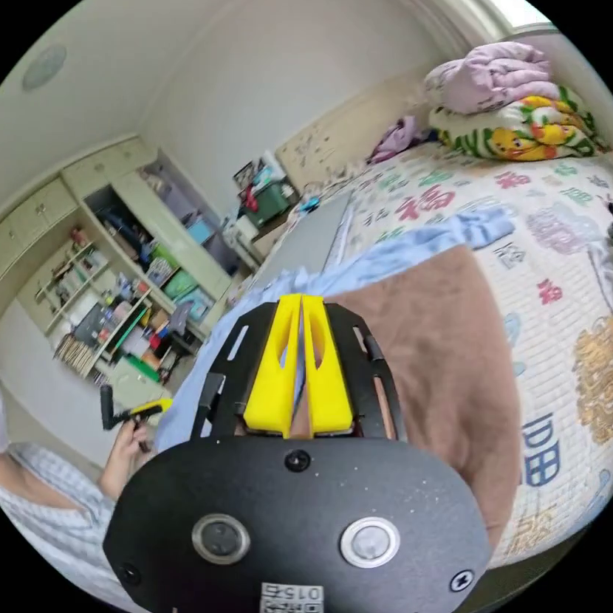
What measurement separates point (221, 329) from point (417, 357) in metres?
0.940

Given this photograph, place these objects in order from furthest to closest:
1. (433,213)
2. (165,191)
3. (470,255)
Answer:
(165,191) → (433,213) → (470,255)

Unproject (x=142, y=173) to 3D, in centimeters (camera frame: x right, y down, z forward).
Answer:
(-266.1, -217.2, 233.6)

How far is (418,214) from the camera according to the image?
26.98 inches

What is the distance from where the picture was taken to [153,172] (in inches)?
100.45

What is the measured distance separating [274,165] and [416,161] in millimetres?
1794

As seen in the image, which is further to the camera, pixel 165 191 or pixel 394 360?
pixel 165 191

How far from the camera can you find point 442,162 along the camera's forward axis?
35.36 inches

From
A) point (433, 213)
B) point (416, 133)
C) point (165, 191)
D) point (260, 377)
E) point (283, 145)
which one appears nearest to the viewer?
point (260, 377)

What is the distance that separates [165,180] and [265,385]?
167.01 inches

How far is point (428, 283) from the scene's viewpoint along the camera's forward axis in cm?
32.0

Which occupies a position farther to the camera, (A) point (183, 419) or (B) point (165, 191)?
(B) point (165, 191)

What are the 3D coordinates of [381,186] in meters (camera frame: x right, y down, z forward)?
(0.495, -0.773, 1.183)

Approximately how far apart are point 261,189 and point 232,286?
1796 millimetres

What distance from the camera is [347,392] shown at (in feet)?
0.227

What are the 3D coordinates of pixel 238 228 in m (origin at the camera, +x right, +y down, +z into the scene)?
(-0.876, -1.015, 2.526)

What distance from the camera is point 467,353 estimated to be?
0.704ft

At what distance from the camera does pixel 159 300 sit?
8.092ft

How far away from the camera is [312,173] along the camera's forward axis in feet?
7.345

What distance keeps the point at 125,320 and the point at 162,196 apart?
217.1 cm

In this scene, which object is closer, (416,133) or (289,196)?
(416,133)

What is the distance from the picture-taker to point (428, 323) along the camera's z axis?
0.910 ft

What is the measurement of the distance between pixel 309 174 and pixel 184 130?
210.1cm
